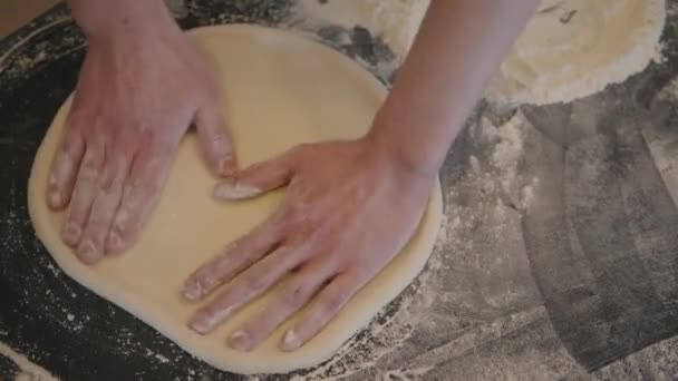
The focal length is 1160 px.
The width of the raw dough at pixel (202, 226) is 12 inches.
The z-distance from the camera to the raw dough at pixel (202, 226) is 37 inches.
